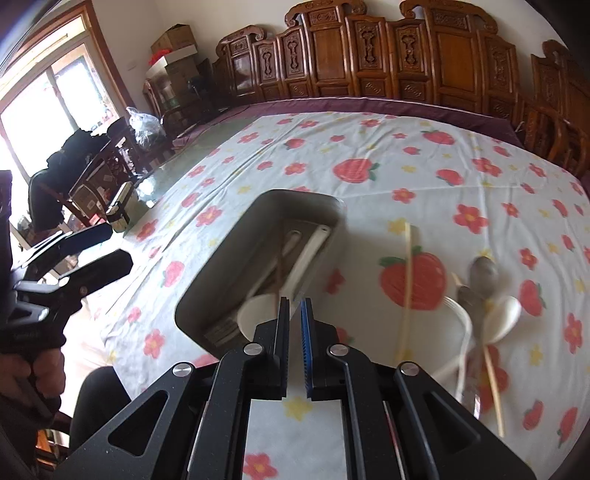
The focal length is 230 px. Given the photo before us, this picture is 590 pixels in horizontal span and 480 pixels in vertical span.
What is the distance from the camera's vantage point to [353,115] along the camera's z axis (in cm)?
53.9

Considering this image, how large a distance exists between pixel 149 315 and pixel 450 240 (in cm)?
43.4

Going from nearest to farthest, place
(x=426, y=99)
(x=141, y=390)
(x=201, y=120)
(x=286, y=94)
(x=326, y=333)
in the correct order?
1. (x=326, y=333)
2. (x=141, y=390)
3. (x=426, y=99)
4. (x=286, y=94)
5. (x=201, y=120)

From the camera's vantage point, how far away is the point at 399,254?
0.25 metres

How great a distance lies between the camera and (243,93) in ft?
4.64

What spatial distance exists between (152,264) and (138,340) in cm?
14.9

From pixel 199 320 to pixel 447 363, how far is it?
10.60 inches

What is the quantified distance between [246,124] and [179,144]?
2.913 ft

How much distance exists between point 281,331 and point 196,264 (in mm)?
274

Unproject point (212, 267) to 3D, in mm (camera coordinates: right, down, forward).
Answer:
(-94, 21, 249)

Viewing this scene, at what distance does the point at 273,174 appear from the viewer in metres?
0.42

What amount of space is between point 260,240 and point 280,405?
0.21 meters

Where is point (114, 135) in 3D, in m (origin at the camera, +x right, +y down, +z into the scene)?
(-0.925, -0.586, 0.786)

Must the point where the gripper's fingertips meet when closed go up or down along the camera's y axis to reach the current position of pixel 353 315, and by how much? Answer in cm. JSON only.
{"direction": "down", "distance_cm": 3.0}

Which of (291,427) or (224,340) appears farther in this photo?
(224,340)

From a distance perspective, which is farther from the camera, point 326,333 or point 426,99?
point 426,99

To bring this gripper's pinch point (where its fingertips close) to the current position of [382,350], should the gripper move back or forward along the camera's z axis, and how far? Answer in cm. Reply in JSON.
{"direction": "forward", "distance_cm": 5.9}

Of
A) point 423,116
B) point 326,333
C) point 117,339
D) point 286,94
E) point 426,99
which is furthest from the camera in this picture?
point 286,94

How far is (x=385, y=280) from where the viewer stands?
233mm

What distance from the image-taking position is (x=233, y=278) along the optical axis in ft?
0.93

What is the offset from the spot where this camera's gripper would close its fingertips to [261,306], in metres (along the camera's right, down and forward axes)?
(-0.033, 0.021, 0.093)

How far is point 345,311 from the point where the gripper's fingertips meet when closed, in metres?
0.11

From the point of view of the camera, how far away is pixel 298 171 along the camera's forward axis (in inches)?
16.12

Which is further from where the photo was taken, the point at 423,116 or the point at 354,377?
the point at 423,116

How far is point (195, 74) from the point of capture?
53.98 inches

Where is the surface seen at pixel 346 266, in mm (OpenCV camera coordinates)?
(61, 20, 257)

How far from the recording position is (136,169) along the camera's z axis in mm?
1231
